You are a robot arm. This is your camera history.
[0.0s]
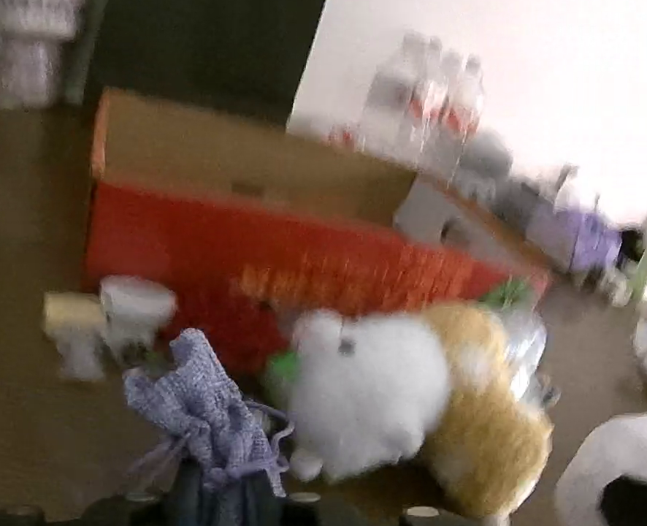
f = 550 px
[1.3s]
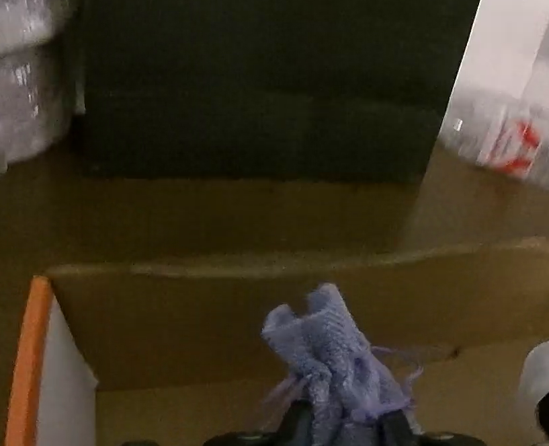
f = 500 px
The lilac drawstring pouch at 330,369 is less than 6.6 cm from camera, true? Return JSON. {"result": false}
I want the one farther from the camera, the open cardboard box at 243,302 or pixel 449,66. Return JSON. {"result": "pixel 449,66"}
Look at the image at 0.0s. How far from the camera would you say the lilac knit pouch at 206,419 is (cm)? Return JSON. {"result_cm": 14.1}
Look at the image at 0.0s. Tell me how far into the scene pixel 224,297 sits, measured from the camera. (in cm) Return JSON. {"result_cm": 28.7}
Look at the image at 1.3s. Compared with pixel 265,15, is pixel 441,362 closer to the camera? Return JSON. {"result": true}
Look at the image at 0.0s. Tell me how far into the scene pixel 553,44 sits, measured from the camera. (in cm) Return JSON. {"result_cm": 83.7}
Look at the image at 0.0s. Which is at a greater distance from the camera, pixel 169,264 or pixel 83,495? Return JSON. {"result": "pixel 169,264"}
